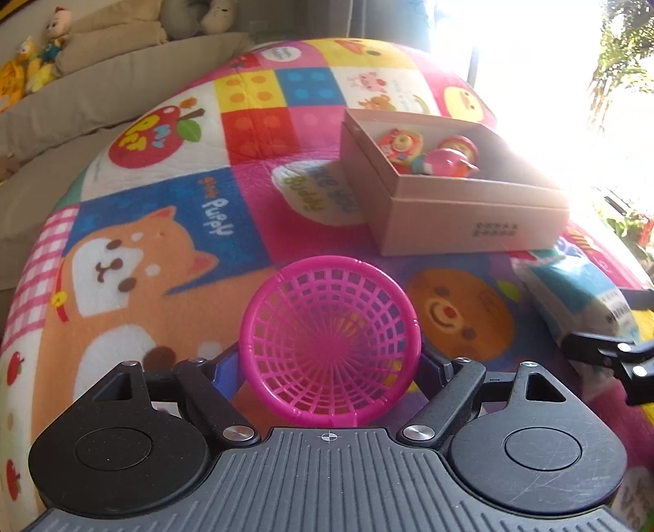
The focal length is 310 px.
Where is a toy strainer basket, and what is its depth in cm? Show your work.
Location: (330, 339)
Edge pixels: (239, 341), (420, 341)
Span in the image = 420 - 239 = 181 px
Real span ~ 7.0 cm
Depth = focal length * real span / span in the image = 310 * 7.0 / 181 = 12.0 cm
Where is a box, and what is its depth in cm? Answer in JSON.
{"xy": [505, 209], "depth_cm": 21.1}
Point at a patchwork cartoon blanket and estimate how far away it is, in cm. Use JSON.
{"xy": [225, 185], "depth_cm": 30.9}
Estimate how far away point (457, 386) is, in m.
0.08
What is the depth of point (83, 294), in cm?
18.2
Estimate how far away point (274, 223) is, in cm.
25.9
